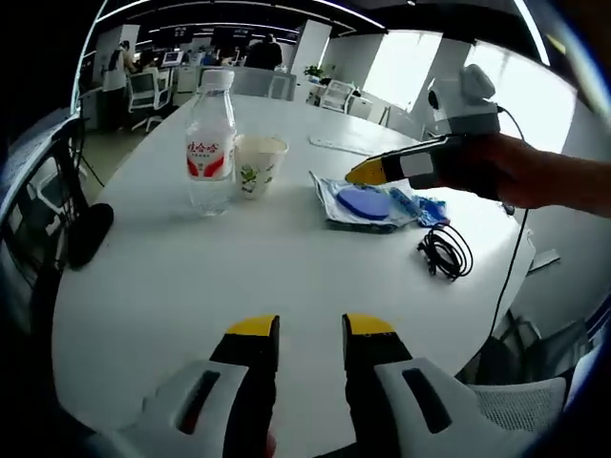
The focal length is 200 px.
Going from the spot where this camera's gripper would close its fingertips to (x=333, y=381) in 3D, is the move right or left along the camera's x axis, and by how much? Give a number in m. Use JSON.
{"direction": "right", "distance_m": 0.023}

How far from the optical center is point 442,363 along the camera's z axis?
0.560 feet

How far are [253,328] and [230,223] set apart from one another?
17.7 centimetres

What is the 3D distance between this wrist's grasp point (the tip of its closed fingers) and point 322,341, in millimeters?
76

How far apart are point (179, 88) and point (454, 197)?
518.0 centimetres

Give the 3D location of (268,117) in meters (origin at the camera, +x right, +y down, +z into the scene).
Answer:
(-0.140, -0.362, 0.586)

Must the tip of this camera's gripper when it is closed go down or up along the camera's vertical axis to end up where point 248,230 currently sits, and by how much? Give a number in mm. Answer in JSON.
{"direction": "up", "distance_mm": 47}

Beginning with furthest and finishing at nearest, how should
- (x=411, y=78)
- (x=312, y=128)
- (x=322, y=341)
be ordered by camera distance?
(x=411, y=78) > (x=312, y=128) > (x=322, y=341)

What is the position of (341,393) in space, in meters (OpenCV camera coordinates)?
(0.027, 0.151, 0.136)

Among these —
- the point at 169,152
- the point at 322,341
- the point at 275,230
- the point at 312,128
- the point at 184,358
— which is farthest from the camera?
the point at 312,128

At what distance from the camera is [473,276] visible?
0.310 meters

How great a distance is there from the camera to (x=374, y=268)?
0.256 m

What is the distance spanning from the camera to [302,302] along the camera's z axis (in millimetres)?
196

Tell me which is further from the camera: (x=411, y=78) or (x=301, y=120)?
(x=411, y=78)

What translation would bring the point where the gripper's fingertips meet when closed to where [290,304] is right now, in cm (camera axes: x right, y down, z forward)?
(-1.8, 2.7, 6.6)

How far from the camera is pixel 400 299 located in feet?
0.755

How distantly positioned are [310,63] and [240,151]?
580.0 cm

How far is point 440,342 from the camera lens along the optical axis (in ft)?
0.633

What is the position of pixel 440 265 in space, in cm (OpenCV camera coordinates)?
(21.5, 6.4, 28.2)

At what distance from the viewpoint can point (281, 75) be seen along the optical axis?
0.870m

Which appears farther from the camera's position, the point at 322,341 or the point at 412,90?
the point at 412,90

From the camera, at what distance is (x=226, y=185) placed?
0.719 feet

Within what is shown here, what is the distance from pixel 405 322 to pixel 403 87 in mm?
4059

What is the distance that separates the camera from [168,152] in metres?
0.314

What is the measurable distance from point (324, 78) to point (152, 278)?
12.619 ft

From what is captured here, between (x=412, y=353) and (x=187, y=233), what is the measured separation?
30.1cm
